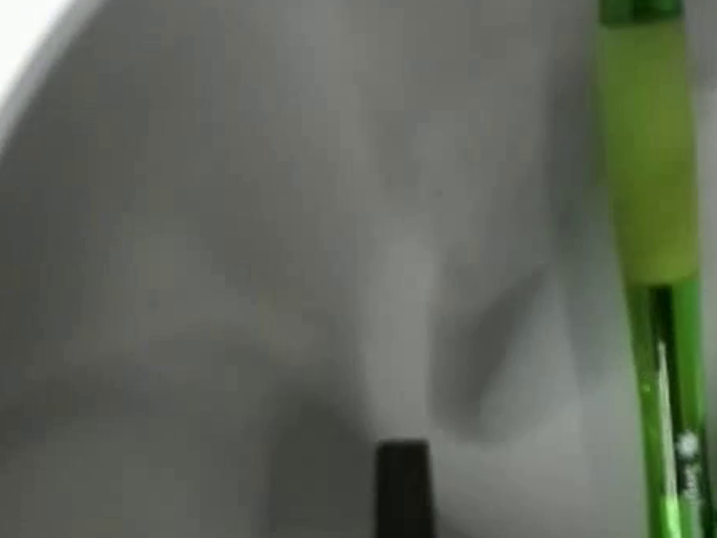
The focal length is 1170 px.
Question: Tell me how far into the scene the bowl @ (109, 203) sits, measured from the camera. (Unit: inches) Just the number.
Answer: 4.6

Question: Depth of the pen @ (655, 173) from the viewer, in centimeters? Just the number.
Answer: 14.4

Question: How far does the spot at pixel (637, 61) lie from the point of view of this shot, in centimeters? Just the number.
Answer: 14.0

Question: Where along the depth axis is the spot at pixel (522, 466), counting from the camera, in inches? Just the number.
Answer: 7.0

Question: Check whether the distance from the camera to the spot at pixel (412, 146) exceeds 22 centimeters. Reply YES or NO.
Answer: NO

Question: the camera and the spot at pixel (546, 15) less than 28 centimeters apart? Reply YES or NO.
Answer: YES

